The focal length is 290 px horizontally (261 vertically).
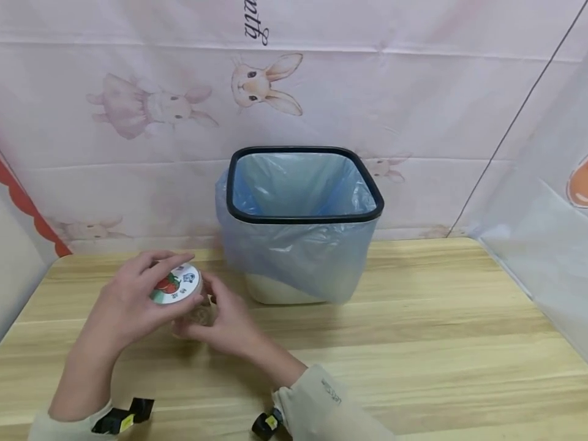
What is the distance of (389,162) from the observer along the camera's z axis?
24.26 inches

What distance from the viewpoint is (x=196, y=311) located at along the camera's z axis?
476 millimetres

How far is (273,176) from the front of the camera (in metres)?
0.538

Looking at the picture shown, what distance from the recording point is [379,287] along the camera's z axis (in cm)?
61.7

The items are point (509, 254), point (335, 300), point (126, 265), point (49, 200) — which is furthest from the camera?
point (509, 254)

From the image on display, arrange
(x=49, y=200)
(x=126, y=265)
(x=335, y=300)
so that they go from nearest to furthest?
(x=126, y=265) → (x=335, y=300) → (x=49, y=200)

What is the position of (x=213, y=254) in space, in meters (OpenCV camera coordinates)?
(-0.186, 0.088, 0.672)

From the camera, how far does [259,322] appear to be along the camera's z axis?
53.5cm

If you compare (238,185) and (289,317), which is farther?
(289,317)

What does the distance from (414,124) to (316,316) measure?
437 millimetres

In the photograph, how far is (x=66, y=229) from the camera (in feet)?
1.944

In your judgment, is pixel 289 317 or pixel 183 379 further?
pixel 289 317

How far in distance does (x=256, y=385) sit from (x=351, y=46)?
0.596m

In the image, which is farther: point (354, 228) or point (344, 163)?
point (344, 163)

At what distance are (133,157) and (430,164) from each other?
582mm

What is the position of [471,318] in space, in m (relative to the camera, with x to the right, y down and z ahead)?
(0.340, 0.208, 0.583)

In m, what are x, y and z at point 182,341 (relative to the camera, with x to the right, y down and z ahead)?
(-0.192, 0.231, 0.497)

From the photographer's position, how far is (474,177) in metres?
0.653

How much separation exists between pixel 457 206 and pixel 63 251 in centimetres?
90.6

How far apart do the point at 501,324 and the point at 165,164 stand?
2.343 feet

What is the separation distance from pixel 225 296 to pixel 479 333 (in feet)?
1.547

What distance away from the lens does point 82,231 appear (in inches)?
23.58

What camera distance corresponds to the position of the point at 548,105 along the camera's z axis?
0.556 metres
